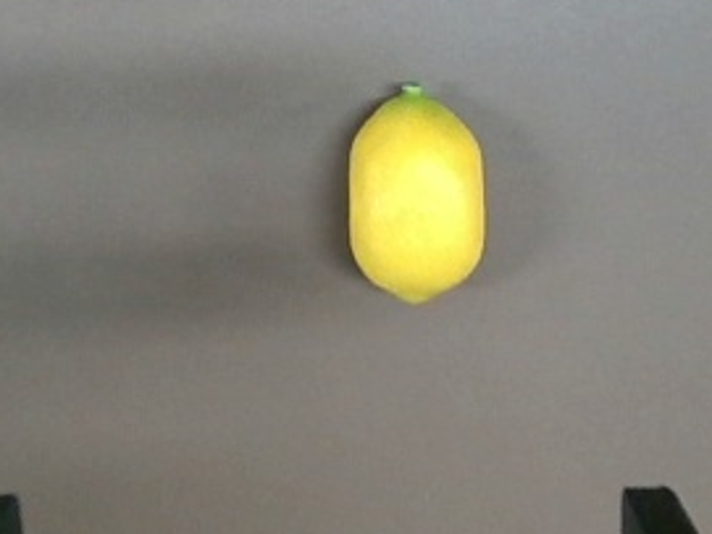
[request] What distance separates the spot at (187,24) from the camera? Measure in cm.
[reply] 44.9 cm
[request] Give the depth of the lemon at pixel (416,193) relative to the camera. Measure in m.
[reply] 0.404 m
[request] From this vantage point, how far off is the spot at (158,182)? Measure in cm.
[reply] 47.0 cm
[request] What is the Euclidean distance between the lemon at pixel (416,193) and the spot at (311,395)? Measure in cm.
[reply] 13.7 cm
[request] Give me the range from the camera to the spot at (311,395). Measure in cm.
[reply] 49.7 cm
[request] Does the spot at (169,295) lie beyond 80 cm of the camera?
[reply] no
